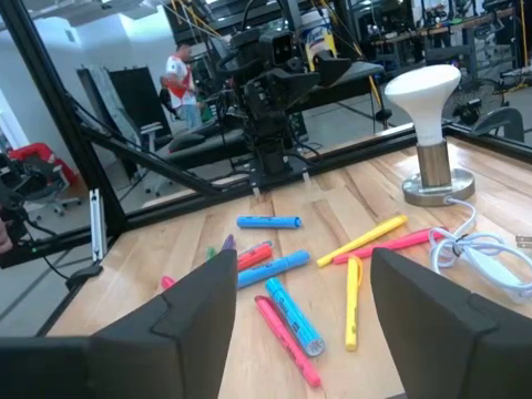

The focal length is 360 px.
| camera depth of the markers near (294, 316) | 34 cm |
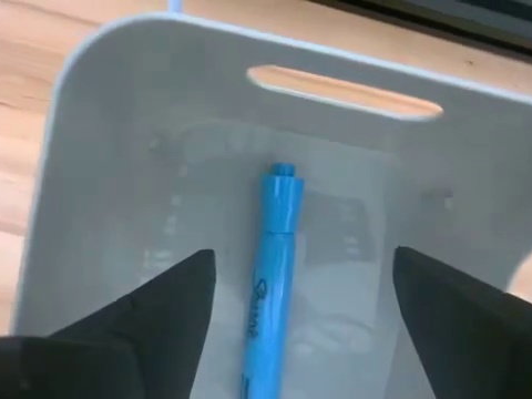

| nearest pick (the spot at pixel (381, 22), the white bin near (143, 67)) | The white bin near (143, 67) |
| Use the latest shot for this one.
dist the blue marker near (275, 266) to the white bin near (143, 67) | 9 cm |
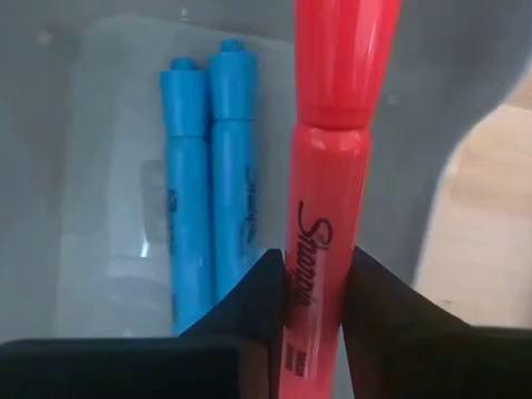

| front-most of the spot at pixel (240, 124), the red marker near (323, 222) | The red marker near (323, 222) |
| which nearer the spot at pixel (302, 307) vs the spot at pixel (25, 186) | The spot at pixel (302, 307) |
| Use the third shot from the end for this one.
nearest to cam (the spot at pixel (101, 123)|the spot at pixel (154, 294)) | The spot at pixel (154, 294) |
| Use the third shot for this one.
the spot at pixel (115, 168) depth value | 15 cm |
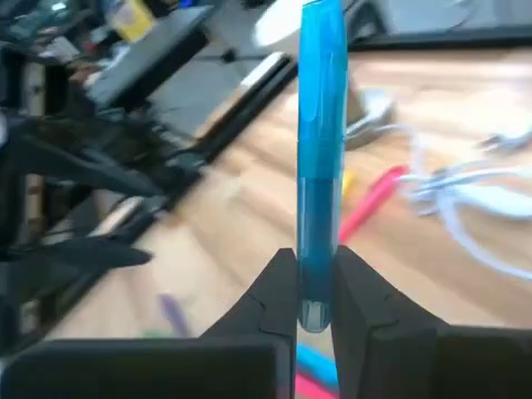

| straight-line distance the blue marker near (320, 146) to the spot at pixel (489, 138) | 32 cm |
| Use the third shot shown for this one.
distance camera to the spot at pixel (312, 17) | 6 cm |
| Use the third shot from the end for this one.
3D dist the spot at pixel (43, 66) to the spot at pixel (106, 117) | 8 cm |
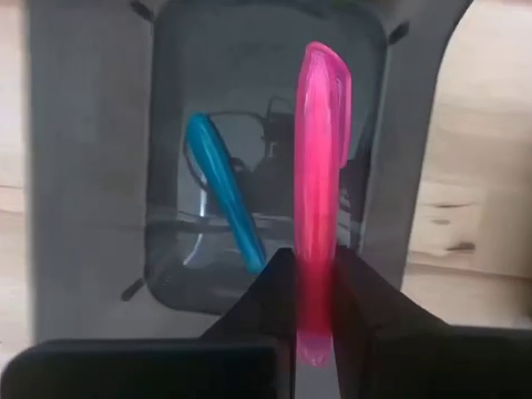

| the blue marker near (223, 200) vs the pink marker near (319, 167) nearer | The pink marker |
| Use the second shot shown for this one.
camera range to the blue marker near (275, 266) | 15 cm |
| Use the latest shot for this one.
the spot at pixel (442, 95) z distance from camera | 18 cm |
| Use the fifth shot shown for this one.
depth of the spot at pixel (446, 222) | 20 cm |
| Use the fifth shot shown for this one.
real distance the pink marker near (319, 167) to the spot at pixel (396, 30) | 12 cm |
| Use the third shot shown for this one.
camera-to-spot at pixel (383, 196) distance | 15 cm |
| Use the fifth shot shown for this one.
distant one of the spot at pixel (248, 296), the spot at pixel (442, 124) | The spot at pixel (442, 124) |
